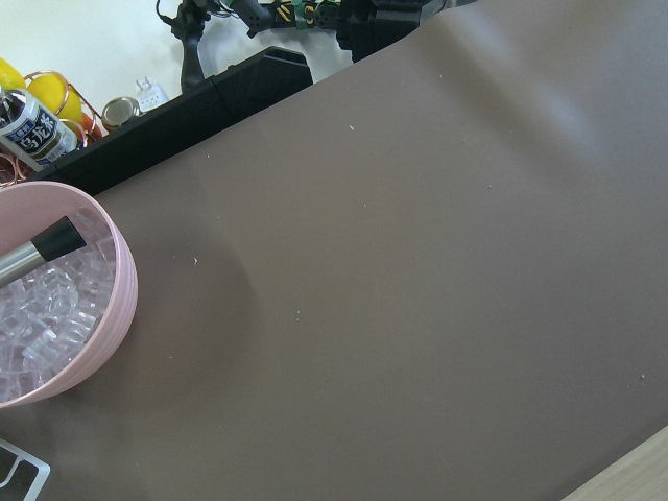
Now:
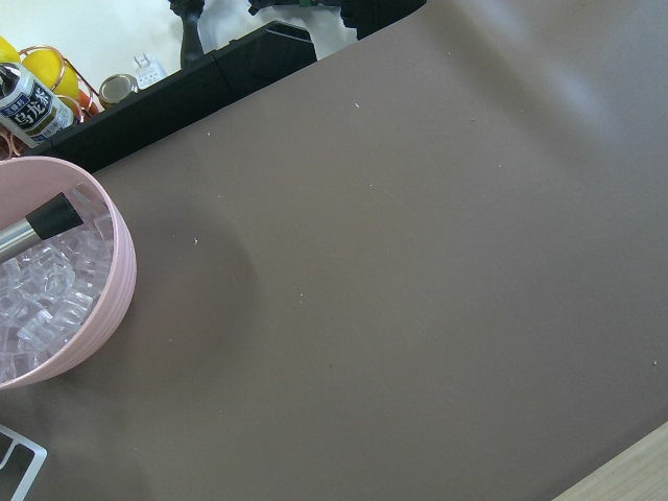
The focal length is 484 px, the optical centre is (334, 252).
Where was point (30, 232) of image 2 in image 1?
[35, 254]
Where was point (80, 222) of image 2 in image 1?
[84, 244]
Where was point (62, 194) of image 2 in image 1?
[66, 217]
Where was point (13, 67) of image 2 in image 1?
[18, 93]
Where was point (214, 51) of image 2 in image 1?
[213, 76]
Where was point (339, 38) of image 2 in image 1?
[335, 59]
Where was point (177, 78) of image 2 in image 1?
[178, 103]
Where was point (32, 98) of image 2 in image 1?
[38, 124]
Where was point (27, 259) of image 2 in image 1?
[32, 280]
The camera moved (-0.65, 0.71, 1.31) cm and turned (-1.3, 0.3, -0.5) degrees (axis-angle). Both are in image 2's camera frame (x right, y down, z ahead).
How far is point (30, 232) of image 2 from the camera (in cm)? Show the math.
Match in image 1: (35, 254)
Lens distortion: small
With the camera's turn undone = (35, 254) rotated by (1.3, -0.3, 0.5) degrees = (31, 240)
Parallax in y = 240 - 232 = 8 px, too small to triangulate
Depth by eye ≈ 41.0 cm
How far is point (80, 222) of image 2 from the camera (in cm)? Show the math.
Match in image 1: (84, 244)
Lens distortion: small
With the camera's turn undone = (84, 244) rotated by (1.3, -0.3, 0.5) degrees = (81, 231)
Parallax in y = 231 - 222 = 9 px, too small to triangulate
Depth by eye ≈ 43.1 cm
